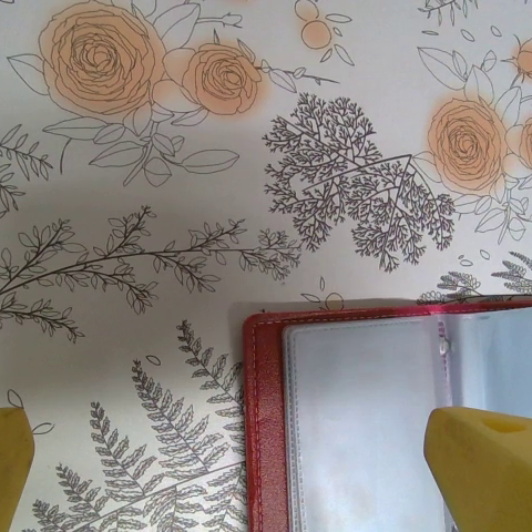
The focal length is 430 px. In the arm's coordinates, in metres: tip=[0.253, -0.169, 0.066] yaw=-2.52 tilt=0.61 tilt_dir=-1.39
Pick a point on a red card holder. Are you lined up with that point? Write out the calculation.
Red card holder: pixel (268, 507)
Where the gripper would land, going straight down: (198, 383)
Gap right in the picture ≈ 0.023 m
Gap up in the picture ≈ -0.042 m
Picture right, in the arm's axes = (cos(yaw), sin(yaw)) = (cos(-2.52), sin(-2.52)) = (-0.813, -0.582)
Picture up, in the arm's axes = (-sin(yaw), cos(yaw)) = (0.582, -0.813)
Move = gap right · picture right + gap up · picture up = 0.023 · (-0.813, -0.582) + (-0.042) · (0.582, -0.813) = (-0.043, 0.021) m
New position = tip + move = (0.253, -0.169) + (-0.043, 0.021) = (0.210, -0.148) m
Length of the move = √((-0.043)² + 0.021²) = 0.048 m
Lined up (within 0.02 m)? 0.048 ≥ 0.02, so no
